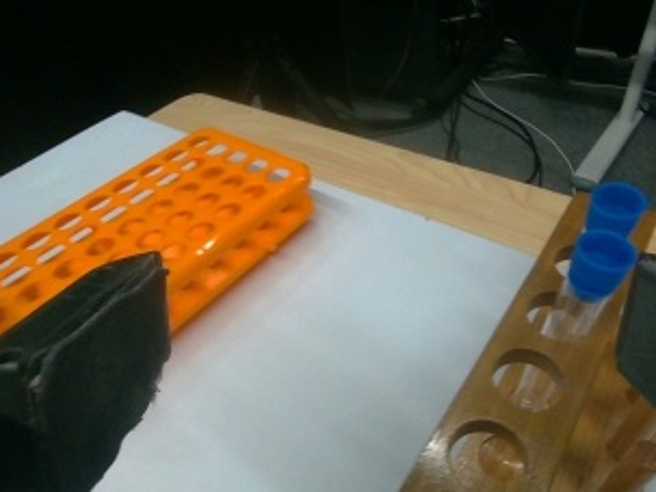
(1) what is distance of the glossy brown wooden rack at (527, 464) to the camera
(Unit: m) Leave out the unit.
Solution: 0.135
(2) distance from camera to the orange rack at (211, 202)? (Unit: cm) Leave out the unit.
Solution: 31.6
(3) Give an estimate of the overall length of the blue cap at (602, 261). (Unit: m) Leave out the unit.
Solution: 0.021
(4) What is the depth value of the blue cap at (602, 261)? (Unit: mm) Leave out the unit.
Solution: 140
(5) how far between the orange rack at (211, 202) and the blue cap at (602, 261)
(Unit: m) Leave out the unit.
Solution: 0.244
